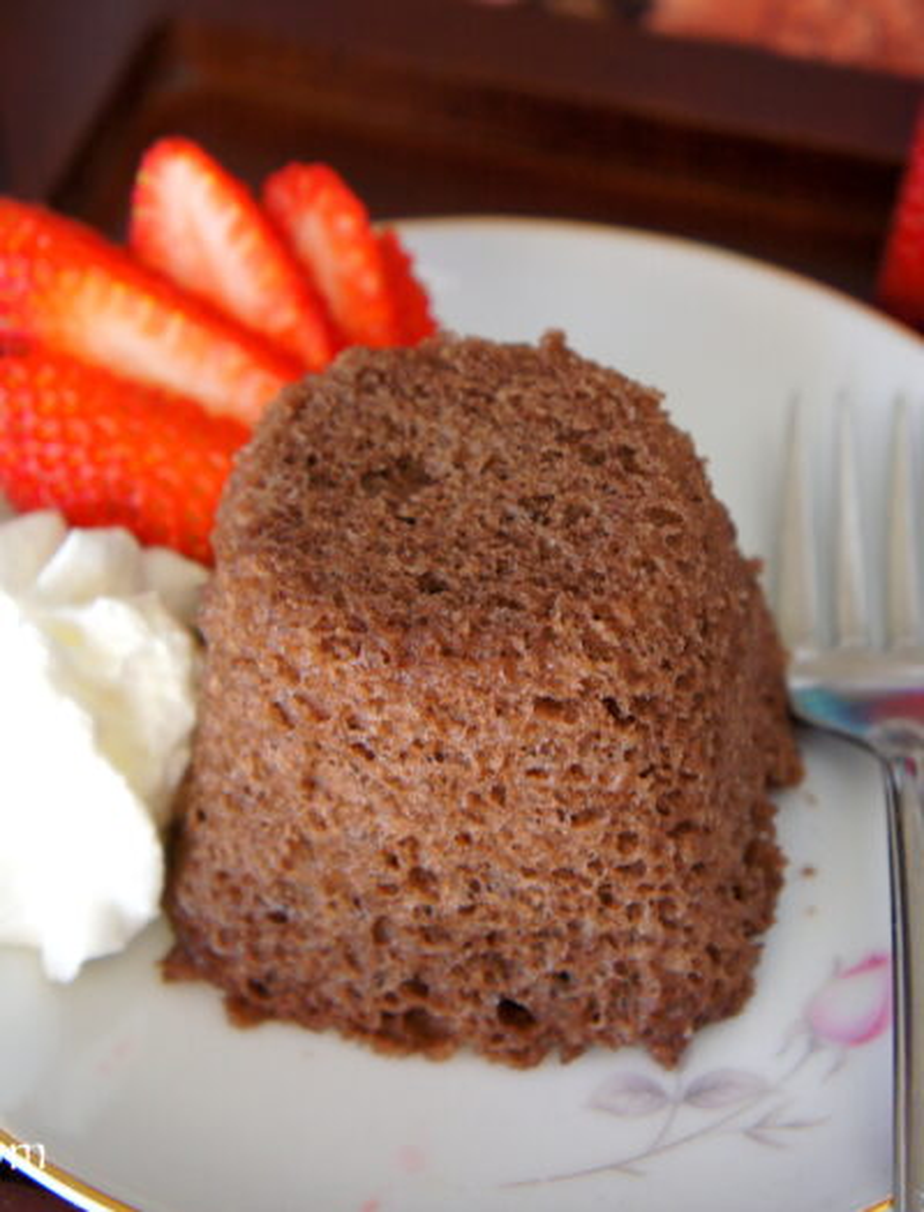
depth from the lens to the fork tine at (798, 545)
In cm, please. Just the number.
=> 25.7
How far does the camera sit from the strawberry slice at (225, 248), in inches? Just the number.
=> 10.1
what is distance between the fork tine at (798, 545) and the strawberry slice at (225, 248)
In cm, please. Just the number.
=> 7.3
